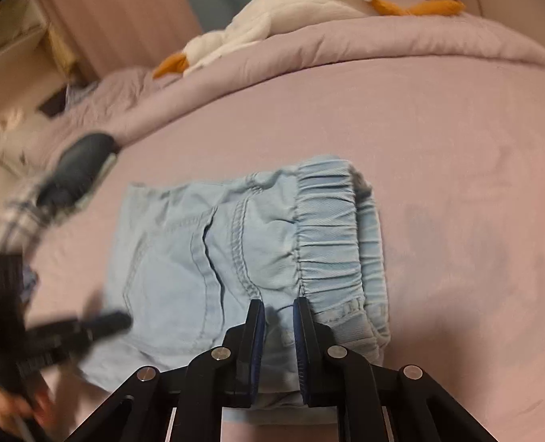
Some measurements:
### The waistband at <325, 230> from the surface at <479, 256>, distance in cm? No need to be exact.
about 9 centimetres

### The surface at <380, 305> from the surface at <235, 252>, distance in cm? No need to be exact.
about 8 centimetres

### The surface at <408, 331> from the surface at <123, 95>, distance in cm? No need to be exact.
about 121 centimetres

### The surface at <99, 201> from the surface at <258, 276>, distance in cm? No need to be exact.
about 42 centimetres

